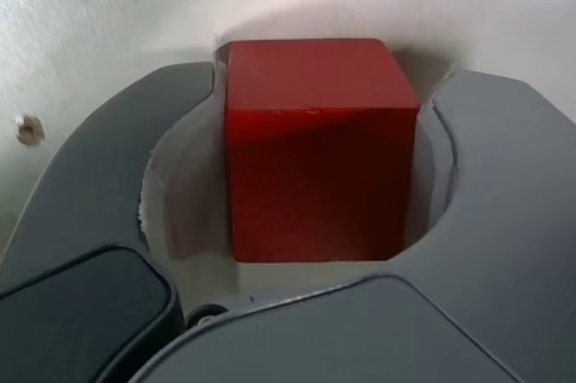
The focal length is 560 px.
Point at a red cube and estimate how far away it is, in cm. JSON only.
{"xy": [320, 150], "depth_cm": 11.0}
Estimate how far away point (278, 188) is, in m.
0.11
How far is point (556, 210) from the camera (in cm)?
6.9
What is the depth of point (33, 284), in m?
0.07
